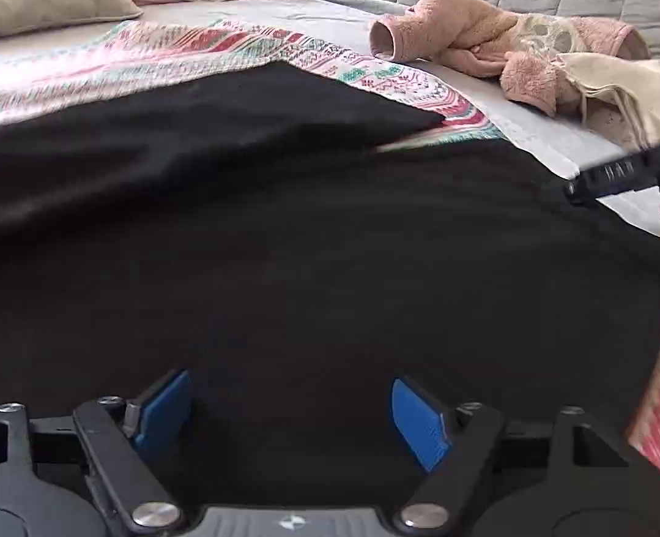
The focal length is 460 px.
Is the spot at (150,319) less than 5 in from the camera? Answer in JSON. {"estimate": false}
Can you tell how far the patterned blanket at (208,43) is from the camera (inches)? Answer in JSON. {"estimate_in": 20}
Depth reading at the spot at (402,1) (inches)? Answer in JSON. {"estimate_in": 40}
